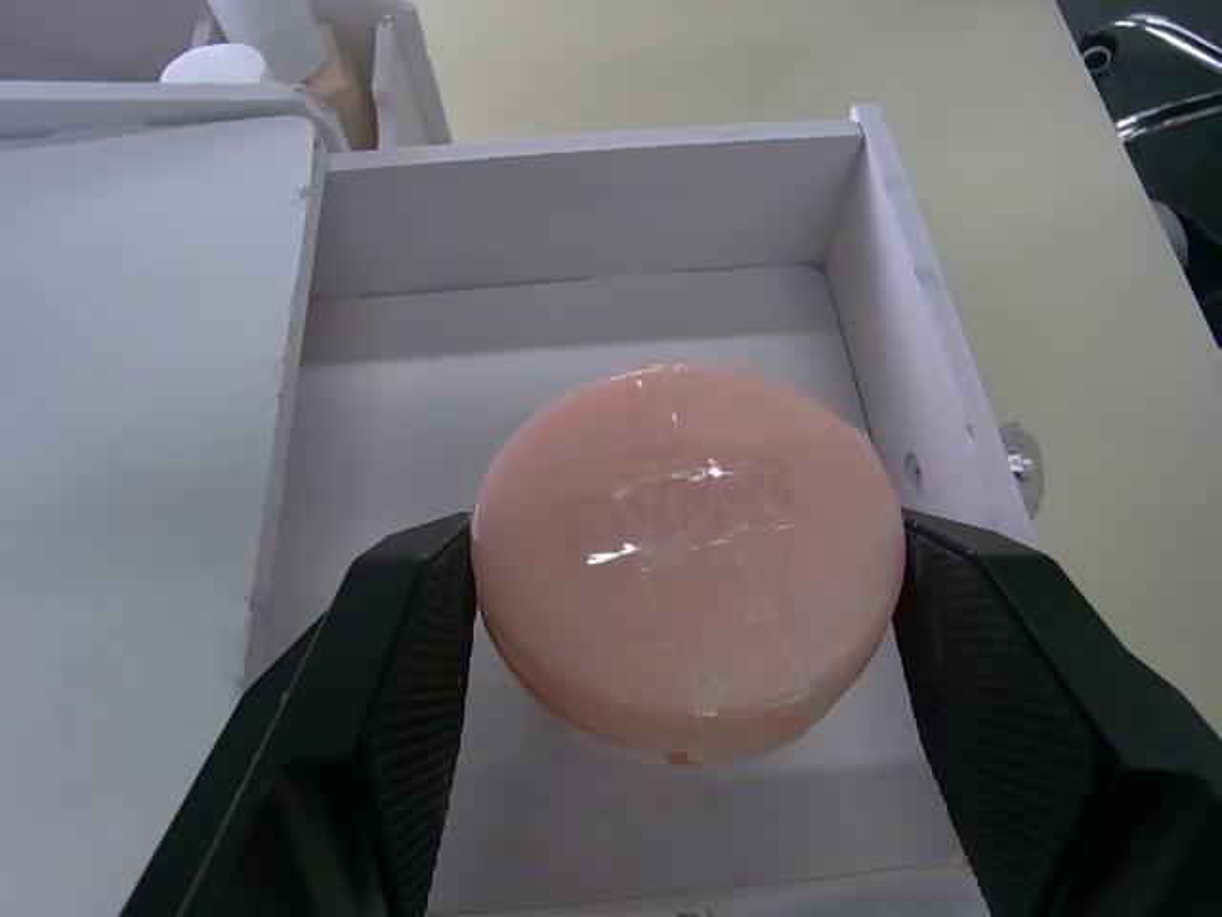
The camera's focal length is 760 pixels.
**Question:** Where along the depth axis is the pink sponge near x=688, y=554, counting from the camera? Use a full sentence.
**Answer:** Relative to the camera, the pink sponge near x=688, y=554 sits at a depth of 91 millimeters.

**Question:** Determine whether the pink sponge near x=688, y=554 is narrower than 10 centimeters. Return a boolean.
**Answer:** true

